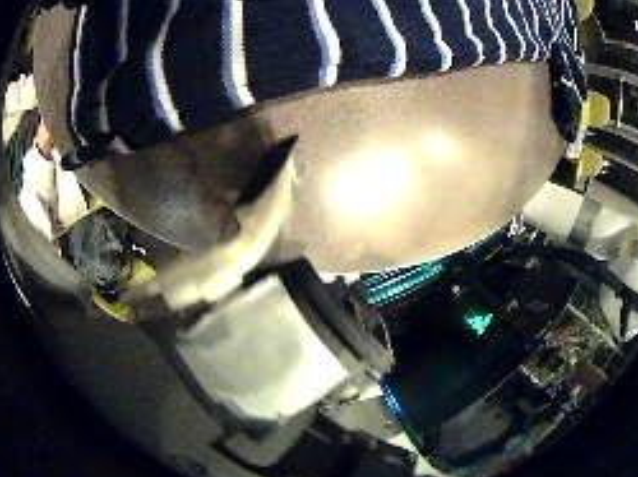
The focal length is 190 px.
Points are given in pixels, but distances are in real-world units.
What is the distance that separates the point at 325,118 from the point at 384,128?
1.12 inches

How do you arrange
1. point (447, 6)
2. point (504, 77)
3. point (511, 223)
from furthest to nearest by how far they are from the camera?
1. point (511, 223)
2. point (504, 77)
3. point (447, 6)

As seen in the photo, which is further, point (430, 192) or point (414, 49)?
point (430, 192)

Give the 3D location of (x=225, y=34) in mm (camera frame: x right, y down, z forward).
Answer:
(-36, -63, 37)

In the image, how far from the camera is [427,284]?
28.8 centimetres

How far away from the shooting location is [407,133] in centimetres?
7.7

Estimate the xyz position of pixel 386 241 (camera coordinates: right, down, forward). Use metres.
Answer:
(0.040, 0.003, 0.116)

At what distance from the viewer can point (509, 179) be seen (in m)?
0.118

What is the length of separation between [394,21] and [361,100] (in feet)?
0.125

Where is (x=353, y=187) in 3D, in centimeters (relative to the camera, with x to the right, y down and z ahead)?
(1.6, -2.4, 8.9)

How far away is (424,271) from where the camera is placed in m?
0.268

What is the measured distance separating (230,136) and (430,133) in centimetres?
9.5

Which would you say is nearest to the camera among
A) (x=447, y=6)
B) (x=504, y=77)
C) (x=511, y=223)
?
(x=447, y=6)

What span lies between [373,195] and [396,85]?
0.055m

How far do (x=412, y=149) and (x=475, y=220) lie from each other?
10.3 cm

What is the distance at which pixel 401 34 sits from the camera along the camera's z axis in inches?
1.62

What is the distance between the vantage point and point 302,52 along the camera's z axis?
4.3cm

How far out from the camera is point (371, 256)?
0.121m

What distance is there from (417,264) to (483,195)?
76mm

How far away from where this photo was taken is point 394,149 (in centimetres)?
8.1

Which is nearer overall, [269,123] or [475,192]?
[269,123]

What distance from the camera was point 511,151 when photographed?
0.327 feet

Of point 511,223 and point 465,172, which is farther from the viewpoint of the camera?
point 511,223
